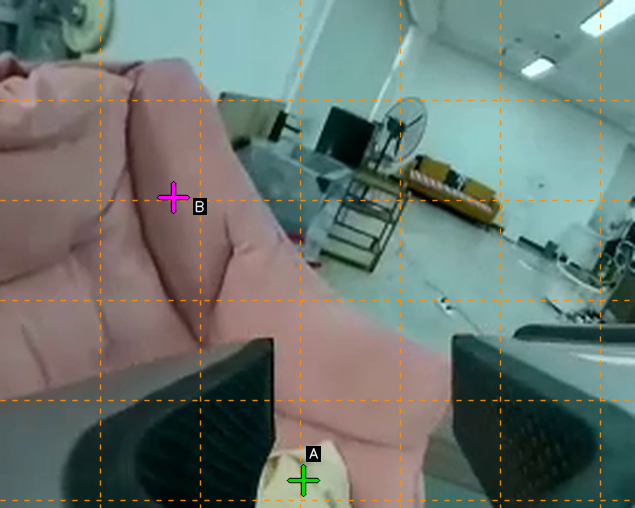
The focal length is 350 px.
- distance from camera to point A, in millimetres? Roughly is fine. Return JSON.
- {"value_mm": 484}
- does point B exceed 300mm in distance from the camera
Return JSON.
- {"value": true}
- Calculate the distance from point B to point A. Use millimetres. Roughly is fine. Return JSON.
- {"value_mm": 446}
